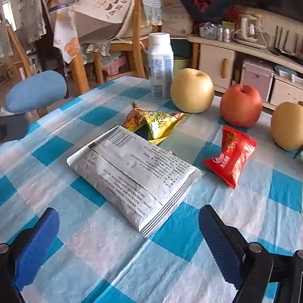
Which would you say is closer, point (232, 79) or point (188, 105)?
point (188, 105)

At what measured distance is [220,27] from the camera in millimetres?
996

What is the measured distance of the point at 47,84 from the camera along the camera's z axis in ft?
2.01

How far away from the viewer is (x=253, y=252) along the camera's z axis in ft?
0.22

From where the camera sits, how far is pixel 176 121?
0.908 feet

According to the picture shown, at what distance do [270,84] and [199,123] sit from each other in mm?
1051

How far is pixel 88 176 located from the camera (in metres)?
0.21

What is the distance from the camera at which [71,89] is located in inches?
58.33

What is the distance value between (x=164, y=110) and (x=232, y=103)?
128mm

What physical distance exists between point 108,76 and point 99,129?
62.45 inches

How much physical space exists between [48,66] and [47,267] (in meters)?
1.84

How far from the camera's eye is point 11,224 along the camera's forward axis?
0.17 metres

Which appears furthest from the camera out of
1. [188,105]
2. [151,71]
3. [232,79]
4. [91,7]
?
[232,79]

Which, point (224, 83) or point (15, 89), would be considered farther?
point (224, 83)

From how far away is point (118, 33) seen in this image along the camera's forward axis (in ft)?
3.76

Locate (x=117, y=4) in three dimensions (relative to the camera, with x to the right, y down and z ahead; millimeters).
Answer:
(-182, -937, 918)

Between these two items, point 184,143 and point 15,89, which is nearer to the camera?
point 184,143

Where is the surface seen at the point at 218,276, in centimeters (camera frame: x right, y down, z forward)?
(6.5, 11.2, 13.6)

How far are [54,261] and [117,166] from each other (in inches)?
4.99

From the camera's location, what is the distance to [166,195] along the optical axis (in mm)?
190

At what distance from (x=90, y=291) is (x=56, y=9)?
1.52 meters

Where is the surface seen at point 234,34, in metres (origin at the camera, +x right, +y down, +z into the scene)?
(0.601, -0.804, 1.036)

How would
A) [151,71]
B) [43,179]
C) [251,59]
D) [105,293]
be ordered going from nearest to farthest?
[105,293], [43,179], [151,71], [251,59]
